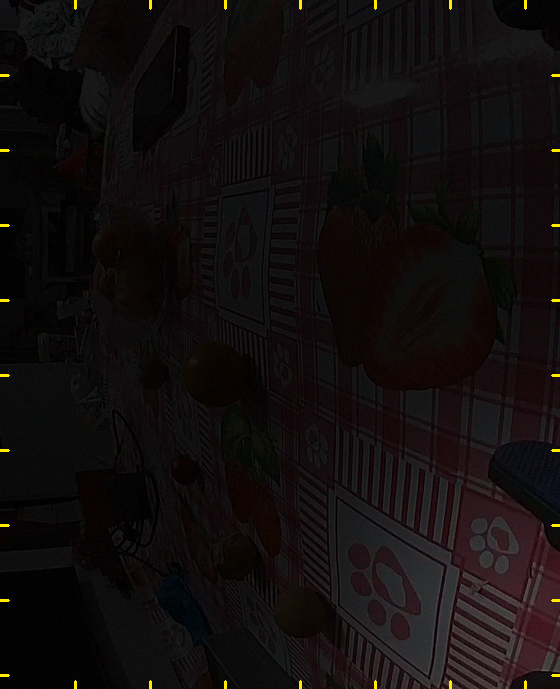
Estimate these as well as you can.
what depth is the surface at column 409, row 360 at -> 0.15 meters
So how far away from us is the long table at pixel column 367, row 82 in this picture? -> 0.15 meters
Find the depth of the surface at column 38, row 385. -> 4.36 meters
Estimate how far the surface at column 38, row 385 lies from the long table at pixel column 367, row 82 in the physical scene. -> 4.86 meters
